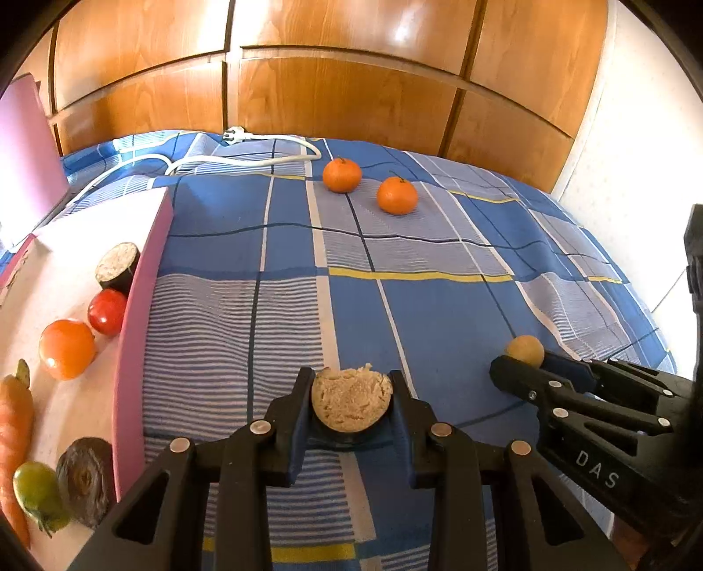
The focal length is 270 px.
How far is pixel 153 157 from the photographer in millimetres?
278

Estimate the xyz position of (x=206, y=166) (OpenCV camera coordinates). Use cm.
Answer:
(-15.6, -15.4, 23.8)

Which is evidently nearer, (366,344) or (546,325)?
(366,344)

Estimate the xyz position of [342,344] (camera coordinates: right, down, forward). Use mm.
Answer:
(-3, 20, 143)

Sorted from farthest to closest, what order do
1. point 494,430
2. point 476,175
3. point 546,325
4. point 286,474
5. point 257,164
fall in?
point 476,175 > point 257,164 > point 546,325 > point 494,430 > point 286,474

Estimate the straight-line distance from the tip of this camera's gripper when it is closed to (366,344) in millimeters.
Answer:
23

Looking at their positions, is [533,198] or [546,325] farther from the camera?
[533,198]

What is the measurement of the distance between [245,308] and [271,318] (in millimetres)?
17

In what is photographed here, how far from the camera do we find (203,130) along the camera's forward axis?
32.3cm

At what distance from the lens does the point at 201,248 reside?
177 millimetres

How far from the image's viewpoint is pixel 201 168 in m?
0.23

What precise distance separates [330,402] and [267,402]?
0.03 metres

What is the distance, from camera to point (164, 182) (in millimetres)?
202

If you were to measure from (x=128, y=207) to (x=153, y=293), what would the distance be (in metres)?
0.10

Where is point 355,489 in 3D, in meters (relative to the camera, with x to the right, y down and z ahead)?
(0.003, 0.076, 0.092)

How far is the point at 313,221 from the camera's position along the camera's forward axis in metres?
0.21

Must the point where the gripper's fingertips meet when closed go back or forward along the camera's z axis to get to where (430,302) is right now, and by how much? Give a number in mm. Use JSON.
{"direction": "forward", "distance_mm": 43}

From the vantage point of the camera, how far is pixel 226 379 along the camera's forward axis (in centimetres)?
11.7

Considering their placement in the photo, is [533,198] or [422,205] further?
[533,198]

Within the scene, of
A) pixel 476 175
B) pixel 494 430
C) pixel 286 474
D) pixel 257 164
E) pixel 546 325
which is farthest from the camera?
pixel 476 175

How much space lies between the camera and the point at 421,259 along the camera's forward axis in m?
0.20

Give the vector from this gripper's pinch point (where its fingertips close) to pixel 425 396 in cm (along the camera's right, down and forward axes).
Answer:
(3.9, 1.1, -0.3)

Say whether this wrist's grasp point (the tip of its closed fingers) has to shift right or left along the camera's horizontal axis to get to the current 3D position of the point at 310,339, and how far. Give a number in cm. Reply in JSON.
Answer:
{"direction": "left", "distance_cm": 2.0}

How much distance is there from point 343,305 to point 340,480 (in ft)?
0.32

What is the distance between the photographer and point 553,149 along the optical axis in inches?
16.74

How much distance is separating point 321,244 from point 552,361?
17.8 cm

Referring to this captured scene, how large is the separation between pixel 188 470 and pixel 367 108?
0.48 meters
